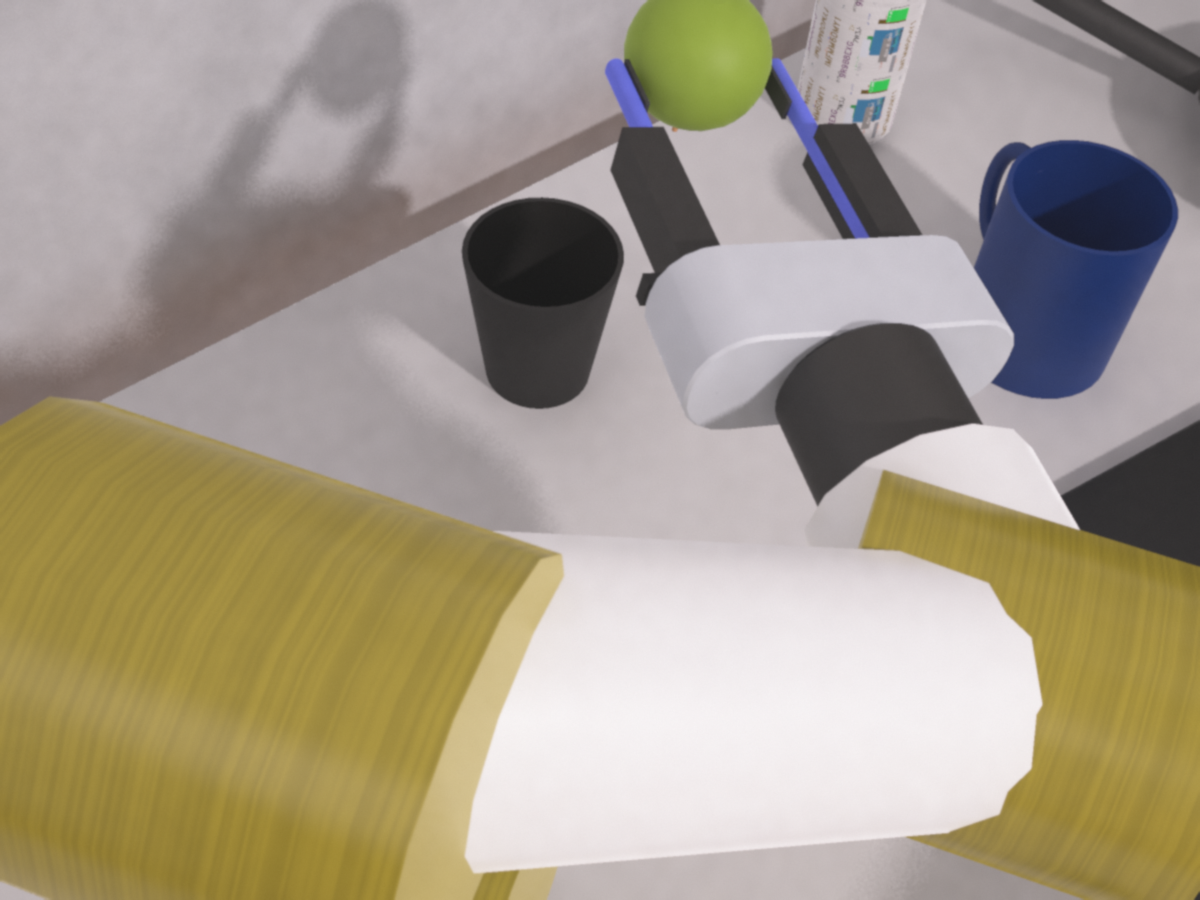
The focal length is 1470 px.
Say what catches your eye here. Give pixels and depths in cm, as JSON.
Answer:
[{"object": "mug", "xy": [1059, 278], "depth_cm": 77.2}]

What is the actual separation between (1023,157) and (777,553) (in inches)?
19.37

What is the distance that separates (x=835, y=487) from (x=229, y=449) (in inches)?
8.14

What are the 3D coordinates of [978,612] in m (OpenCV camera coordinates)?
(0.101, 0.043, 0.393)

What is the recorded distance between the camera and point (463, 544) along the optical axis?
296 mm

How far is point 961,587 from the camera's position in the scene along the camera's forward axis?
39.7cm

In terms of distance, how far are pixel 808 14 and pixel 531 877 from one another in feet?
2.72

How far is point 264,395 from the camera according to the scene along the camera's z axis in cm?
80.7

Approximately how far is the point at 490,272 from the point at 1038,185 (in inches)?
12.29

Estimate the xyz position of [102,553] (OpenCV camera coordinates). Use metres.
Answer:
(-0.095, 0.020, 0.280)

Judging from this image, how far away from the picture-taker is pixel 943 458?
0.44 meters

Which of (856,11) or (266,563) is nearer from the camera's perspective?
(266,563)

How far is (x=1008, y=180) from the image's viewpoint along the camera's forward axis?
78.5 cm

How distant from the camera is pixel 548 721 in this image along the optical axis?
0.31 metres

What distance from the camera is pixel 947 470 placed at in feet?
1.45

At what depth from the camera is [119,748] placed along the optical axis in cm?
26.8

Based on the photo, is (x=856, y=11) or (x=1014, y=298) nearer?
(x=1014, y=298)

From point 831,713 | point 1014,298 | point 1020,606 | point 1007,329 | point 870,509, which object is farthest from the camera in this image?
point 1014,298
